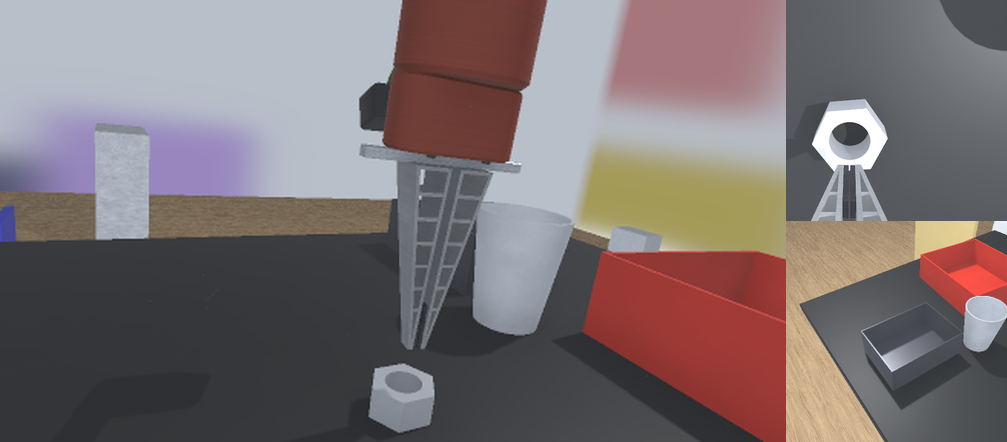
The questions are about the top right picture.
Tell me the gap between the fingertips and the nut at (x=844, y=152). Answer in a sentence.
The distance from the fingertips to the nut at (x=844, y=152) is 1.5 in.
